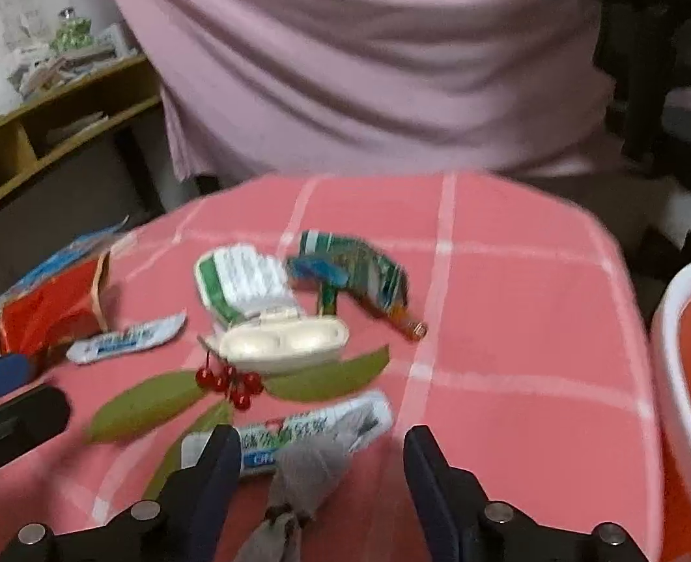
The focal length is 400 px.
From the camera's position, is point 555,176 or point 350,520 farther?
point 555,176

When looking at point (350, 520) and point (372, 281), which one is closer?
point (350, 520)

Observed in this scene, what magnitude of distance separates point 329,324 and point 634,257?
1.145 m

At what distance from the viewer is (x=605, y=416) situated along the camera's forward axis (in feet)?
0.427

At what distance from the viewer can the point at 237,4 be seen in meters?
0.794

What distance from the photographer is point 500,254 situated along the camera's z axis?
0.224 m

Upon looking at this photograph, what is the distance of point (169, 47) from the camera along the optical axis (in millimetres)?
858

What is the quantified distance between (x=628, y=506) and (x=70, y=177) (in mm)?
1413

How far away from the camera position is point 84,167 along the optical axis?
3.540 ft

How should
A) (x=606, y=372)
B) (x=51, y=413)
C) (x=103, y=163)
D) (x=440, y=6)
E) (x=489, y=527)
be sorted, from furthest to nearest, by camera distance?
(x=103, y=163) > (x=440, y=6) > (x=606, y=372) > (x=51, y=413) > (x=489, y=527)

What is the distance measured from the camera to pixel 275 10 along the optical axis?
794 mm

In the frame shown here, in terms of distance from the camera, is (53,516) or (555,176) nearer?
(53,516)

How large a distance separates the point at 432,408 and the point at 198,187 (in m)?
1.246

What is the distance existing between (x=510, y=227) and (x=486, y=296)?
7.1 cm

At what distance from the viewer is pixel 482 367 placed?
0.160 meters

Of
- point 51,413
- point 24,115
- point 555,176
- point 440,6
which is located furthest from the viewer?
point 555,176

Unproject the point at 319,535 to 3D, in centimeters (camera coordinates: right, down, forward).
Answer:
(-0.7, 8.2, 11.1)

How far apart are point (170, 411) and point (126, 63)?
102.3 centimetres

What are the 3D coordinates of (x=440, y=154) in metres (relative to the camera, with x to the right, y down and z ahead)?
(0.235, -0.315, 0.935)

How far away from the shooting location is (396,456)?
0.430 ft

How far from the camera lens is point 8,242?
0.837 m

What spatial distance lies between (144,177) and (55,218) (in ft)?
1.229

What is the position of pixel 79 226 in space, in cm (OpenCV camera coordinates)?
(-85.7, -20.4, 108.8)
